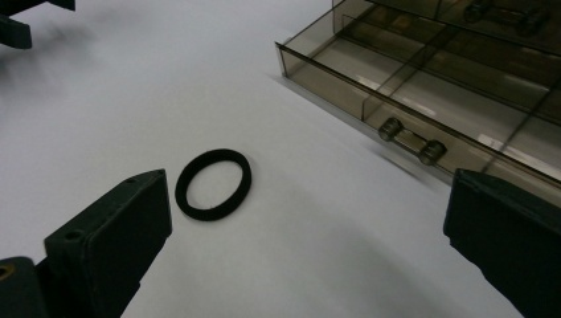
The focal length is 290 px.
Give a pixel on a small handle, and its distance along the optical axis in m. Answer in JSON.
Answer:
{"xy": [409, 141], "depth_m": 0.155}

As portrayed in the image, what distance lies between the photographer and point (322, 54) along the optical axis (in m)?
0.235

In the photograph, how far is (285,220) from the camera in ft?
0.510

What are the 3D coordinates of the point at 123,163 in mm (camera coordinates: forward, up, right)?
(202, -3, -110)

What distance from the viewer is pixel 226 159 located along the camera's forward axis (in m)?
0.186

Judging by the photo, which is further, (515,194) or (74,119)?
(74,119)

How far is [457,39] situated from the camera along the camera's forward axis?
184mm

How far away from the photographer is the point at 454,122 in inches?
6.89

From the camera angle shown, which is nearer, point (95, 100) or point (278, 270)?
point (278, 270)

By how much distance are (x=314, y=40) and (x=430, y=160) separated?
5.21 inches

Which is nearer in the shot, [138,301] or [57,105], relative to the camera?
[138,301]

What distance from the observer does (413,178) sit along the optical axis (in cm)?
15.8

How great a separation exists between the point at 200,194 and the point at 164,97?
10.8cm

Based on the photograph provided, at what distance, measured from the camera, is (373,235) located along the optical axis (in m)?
0.143

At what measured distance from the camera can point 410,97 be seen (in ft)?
0.632

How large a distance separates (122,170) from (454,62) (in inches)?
9.34

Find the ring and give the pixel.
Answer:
(213, 183)

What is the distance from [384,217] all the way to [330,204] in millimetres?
28

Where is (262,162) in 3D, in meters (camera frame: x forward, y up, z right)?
(0.182, -0.002, -0.011)
